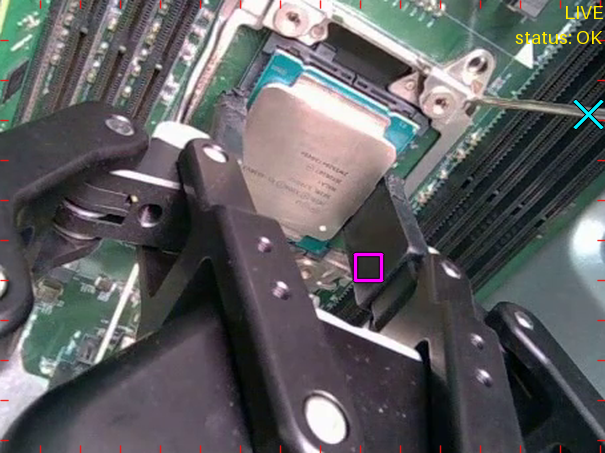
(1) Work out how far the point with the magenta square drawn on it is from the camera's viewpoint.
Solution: Close to 5.4 inches.
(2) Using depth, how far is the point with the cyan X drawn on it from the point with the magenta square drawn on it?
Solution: My estimate is 2.4 inches.
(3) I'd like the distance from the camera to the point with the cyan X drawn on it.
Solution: I'd estimate 4.5 inches.
